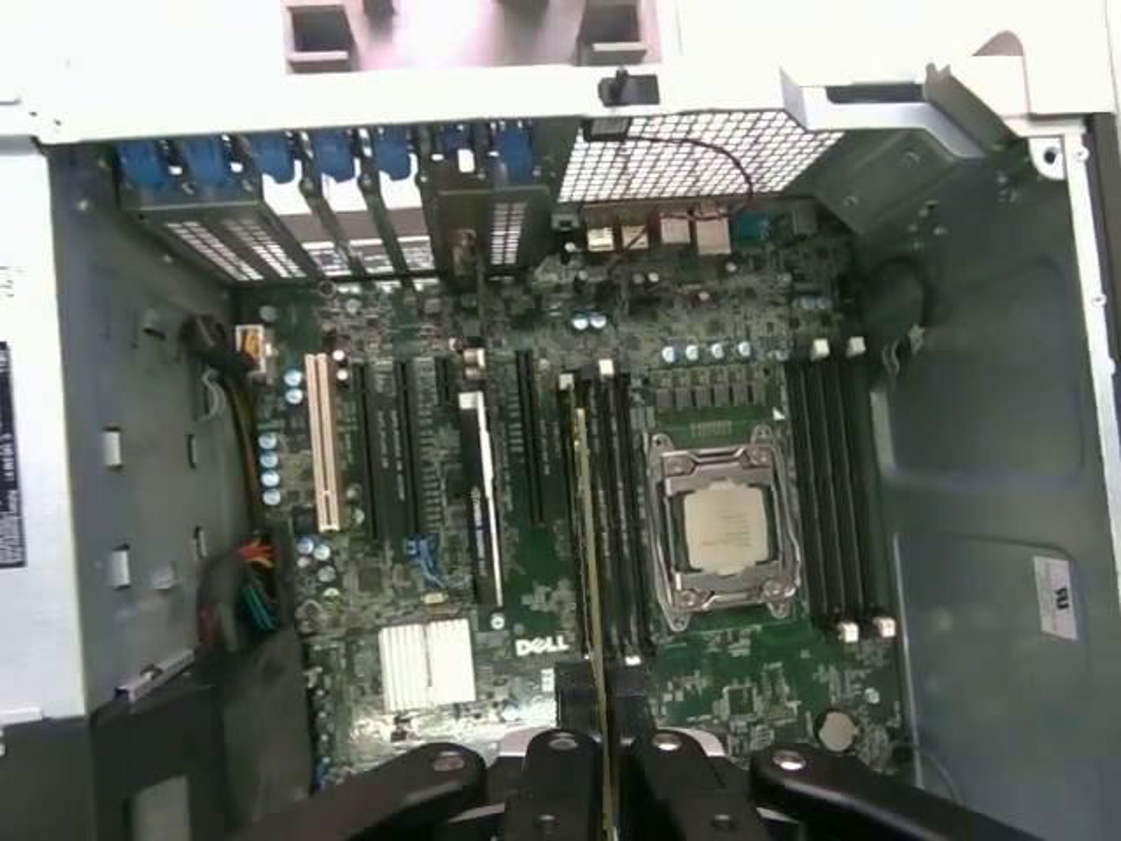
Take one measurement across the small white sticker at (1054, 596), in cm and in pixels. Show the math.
Real size ≈ 3.1 cm
Opposite edges: (1050, 557), (1060, 637)
Size in pixels = √((1060 − 1050)² + (637 − 557)²) = 81 px
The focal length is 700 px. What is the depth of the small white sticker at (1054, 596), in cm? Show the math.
Distance from the camera = focal length × real size ÷ size in pixels = 700 × 3.1 ÷ 81 = 26.8 cm
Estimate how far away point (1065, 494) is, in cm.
25.6
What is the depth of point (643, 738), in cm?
11.8
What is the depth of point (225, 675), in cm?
23.9
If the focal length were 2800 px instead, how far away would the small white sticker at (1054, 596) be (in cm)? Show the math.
Distance from the camera = focal length × real size ÷ size in pixels = 2800 × 3.1 ÷ 81 = 107.2 cm
